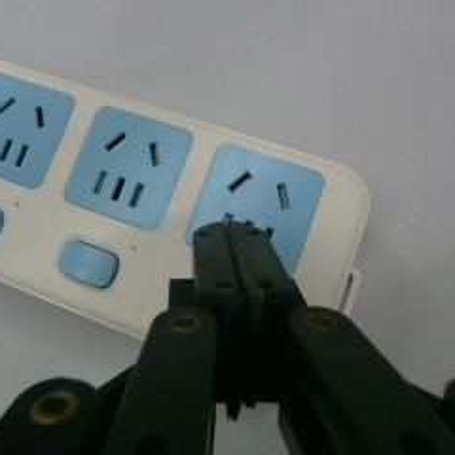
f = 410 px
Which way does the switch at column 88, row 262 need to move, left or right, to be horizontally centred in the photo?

Right

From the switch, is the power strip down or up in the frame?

Up

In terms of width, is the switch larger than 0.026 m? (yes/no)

No

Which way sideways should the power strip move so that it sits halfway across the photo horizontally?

Right

